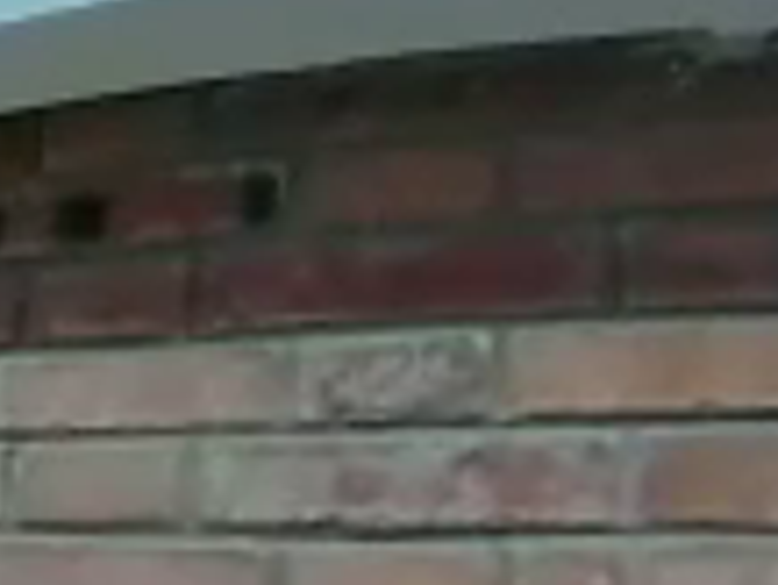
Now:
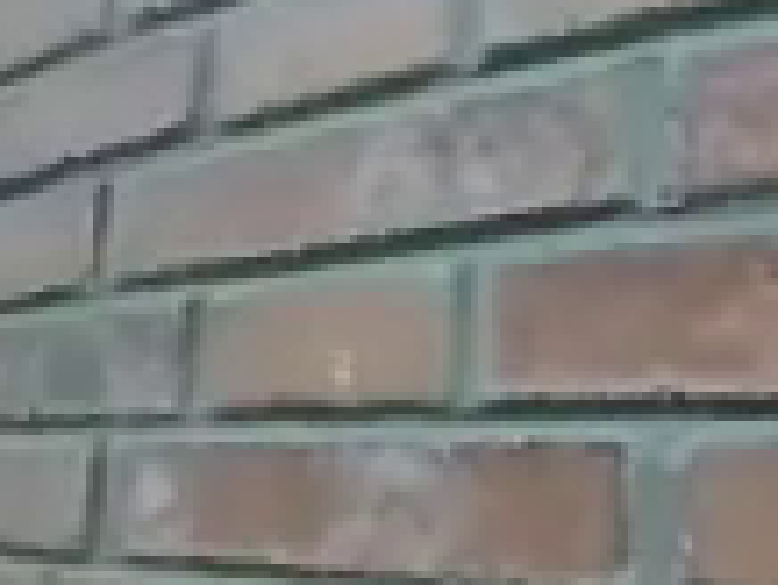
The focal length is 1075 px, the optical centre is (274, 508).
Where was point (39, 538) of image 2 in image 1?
out of view
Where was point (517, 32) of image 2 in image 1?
out of view
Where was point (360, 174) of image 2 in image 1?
out of view
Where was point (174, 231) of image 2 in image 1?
out of view
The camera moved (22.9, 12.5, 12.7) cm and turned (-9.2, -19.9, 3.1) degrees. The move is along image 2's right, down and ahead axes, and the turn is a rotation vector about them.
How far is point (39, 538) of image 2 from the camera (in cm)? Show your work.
In image 1: out of view, so can't triangulate
Estimated depth ≈ 49.0 cm
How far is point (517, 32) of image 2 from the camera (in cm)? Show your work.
In image 1: out of view, so can't triangulate
Estimated depth ≈ 33.4 cm
